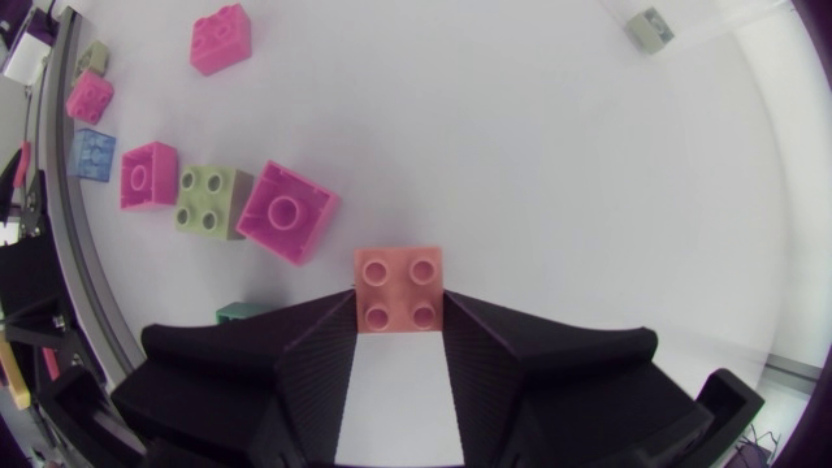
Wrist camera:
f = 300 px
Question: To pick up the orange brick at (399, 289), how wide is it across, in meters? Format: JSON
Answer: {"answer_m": 0.030}

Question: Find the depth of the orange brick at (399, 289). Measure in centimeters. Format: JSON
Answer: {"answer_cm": 9.9}

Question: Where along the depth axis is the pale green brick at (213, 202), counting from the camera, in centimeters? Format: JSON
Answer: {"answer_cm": 10.8}

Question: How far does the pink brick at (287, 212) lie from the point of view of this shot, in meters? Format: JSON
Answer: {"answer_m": 0.113}

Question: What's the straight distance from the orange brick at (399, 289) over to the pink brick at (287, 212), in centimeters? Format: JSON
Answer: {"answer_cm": 5.4}

